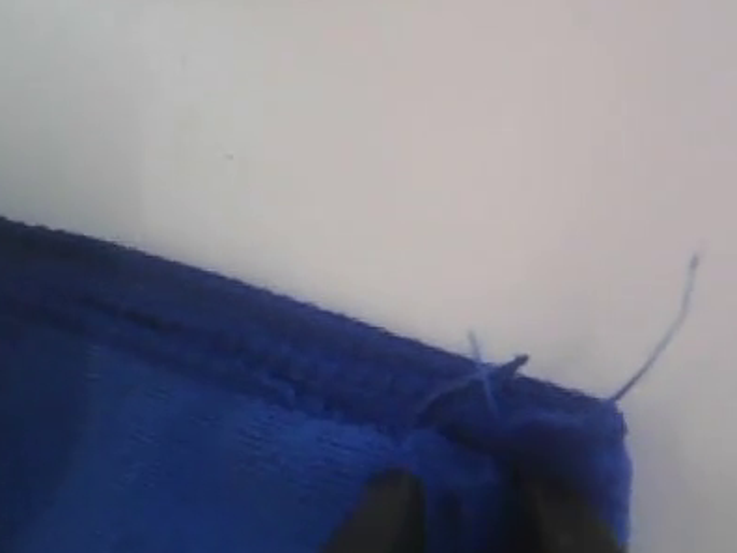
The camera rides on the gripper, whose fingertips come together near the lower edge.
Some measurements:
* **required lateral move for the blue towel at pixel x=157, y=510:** Left
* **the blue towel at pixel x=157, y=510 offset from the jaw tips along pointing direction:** 19 mm
